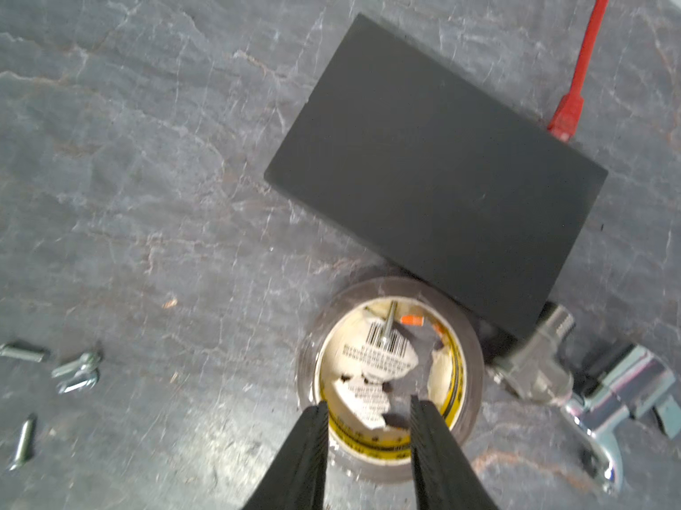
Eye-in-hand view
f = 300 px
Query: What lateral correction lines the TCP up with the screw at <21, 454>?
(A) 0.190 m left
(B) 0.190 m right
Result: (A) 0.190 m left
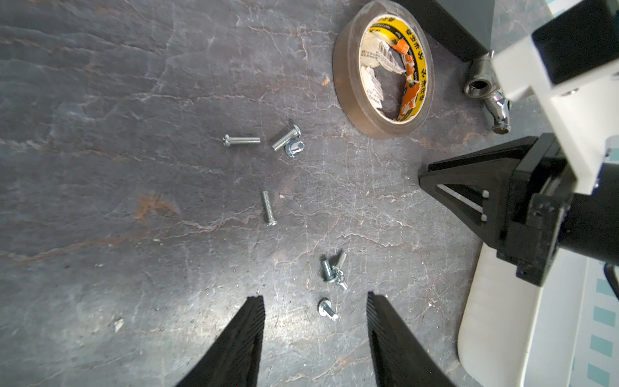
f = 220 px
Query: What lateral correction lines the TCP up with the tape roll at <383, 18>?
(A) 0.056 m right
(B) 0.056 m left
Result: (A) 0.056 m right
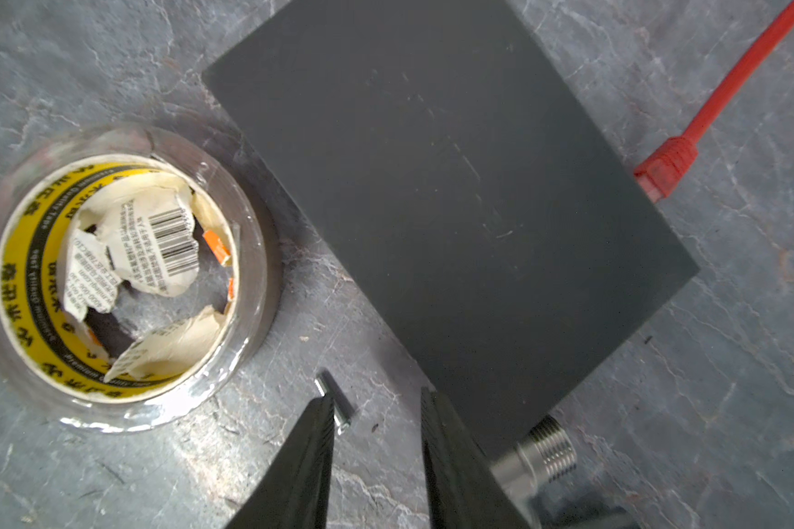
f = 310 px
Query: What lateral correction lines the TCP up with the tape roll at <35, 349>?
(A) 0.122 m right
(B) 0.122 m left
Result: (B) 0.122 m left
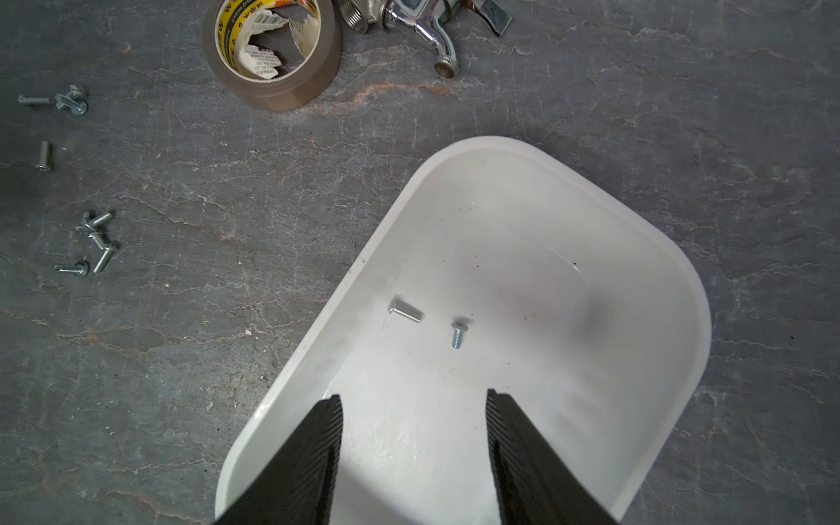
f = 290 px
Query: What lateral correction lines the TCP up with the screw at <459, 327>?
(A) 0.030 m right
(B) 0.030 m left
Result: (A) 0.030 m right
